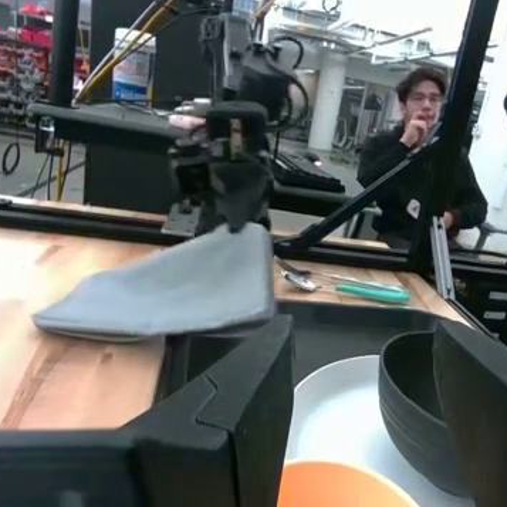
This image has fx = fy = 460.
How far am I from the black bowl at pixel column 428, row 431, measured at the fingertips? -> 200mm
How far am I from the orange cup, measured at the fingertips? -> 150mm
